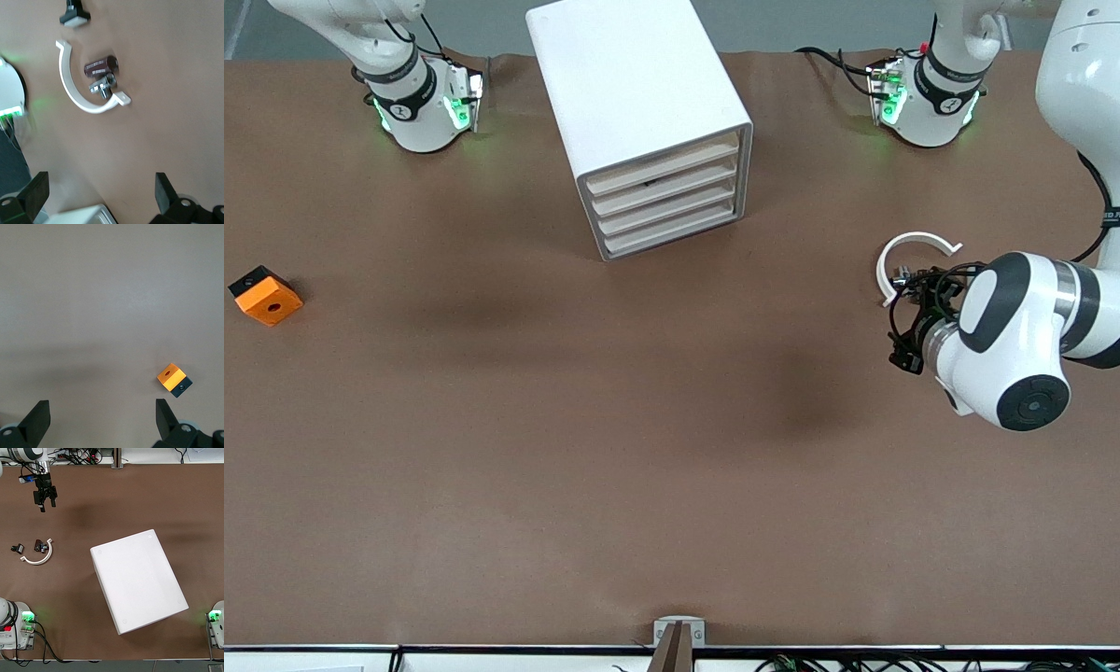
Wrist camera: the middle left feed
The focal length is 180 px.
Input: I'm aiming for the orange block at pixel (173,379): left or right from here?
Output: Right
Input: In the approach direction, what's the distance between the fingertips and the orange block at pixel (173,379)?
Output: Roughly 377 millimeters
